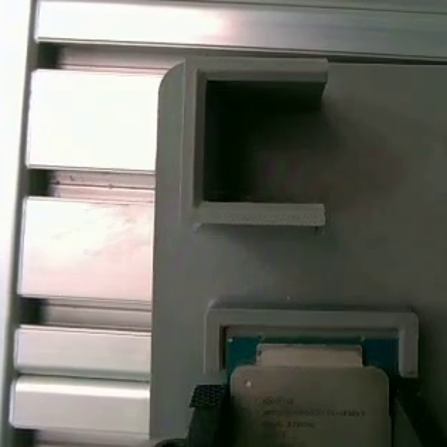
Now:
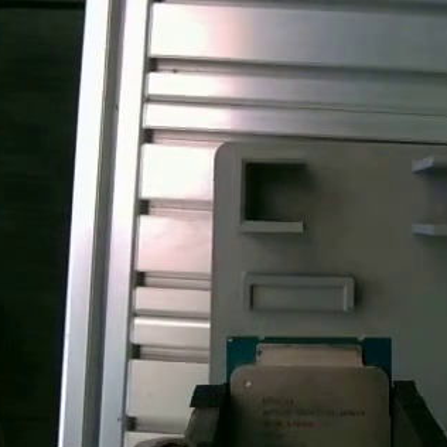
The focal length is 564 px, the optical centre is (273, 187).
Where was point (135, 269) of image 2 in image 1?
[18, 293]
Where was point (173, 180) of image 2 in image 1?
[89, 134]
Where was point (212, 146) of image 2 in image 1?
[157, 73]
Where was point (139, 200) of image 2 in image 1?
[27, 169]
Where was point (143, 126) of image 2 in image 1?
[35, 38]
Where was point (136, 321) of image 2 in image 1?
[18, 387]
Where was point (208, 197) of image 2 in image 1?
[150, 164]
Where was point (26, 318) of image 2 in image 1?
out of view
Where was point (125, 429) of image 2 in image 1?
out of view
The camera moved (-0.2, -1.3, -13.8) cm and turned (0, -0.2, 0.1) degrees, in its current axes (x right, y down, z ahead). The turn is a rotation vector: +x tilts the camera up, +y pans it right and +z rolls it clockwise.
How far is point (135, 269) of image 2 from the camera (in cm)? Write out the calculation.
Same point in image 1: (18, 293)
Lens distortion: small
With the camera's turn undone = (18, 293) rotated by (0, 0.2, -0.1) degrees = (21, 293)
Parallax in x = 21 - 135 = -114 px
Pixels from centre = 21 - 273 = -252 px
Depth = (focal length · move right - pixels from centre · move ahead) / parallax = (564 · (-0.2) - (-252) · (-13.8)) / (-114) = (-112.8 - 3477.6) / (-114) = -3590.4 / (-114) = 31.5 cm
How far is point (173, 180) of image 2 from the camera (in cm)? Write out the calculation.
Same point in image 1: (89, 134)
Lens distortion: small
With the camera's turn undone = (89, 134) rotated by (0, 0.2, -0.1) degrees = (91, 134)
Parallax in x = 91 - 173 = -82 px
Pixels from centre = 91 - 273 = -182 px
Depth = (focal length · move right - pixels from centre · move ahead) / parallax = (564 · (-0.2) - (-182) · (-13.8)) / (-82) = (-112.8 - 2511.6) / (-82) = -2624.4 / (-82) = 32.0 cm
